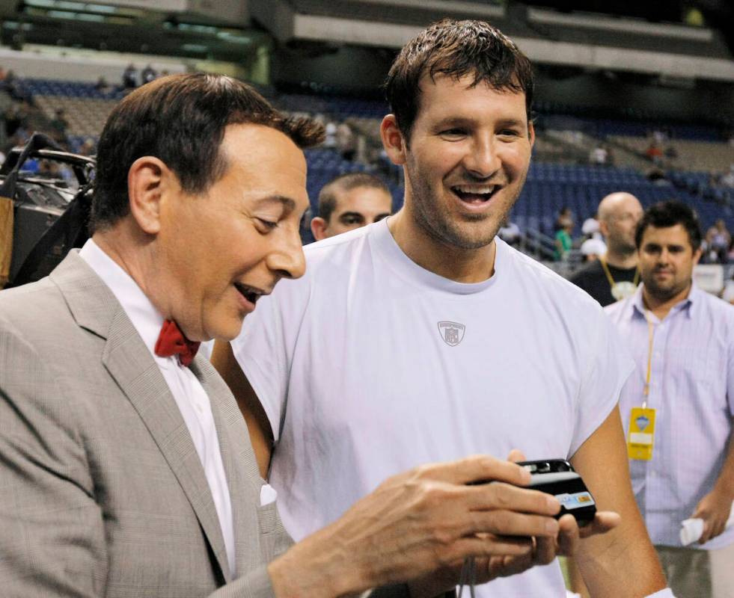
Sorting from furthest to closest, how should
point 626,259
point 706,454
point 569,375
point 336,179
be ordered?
point 626,259 → point 336,179 → point 706,454 → point 569,375

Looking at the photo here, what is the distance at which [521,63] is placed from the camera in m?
1.56

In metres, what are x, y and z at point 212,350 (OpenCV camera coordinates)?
(-0.28, 0.09, 1.64)

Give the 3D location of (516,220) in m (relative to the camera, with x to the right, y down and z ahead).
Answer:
(2.20, -1.16, 13.24)

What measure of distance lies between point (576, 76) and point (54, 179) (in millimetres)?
23104

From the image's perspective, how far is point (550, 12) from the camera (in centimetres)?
2212

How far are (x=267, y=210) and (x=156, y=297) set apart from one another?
0.60ft

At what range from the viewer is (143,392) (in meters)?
1.10

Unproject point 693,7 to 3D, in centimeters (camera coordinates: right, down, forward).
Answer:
(866, -776, 2391)

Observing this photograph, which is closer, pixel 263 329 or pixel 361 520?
pixel 361 520

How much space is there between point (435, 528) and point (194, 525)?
296 mm

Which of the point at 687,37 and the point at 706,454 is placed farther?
the point at 687,37

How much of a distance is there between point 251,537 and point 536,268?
30.4 inches

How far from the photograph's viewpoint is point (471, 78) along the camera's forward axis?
1.50 metres

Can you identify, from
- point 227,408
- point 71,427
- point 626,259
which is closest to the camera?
point 71,427

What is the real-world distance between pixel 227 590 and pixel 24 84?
58.6ft

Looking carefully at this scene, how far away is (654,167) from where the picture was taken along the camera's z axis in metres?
19.7

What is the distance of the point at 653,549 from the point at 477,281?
56cm

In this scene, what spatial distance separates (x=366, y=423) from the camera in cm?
146

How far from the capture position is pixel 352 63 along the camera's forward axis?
2250 centimetres

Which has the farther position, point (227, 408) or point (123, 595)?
point (227, 408)

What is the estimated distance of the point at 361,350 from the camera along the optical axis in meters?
1.51

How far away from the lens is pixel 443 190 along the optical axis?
1.53 metres
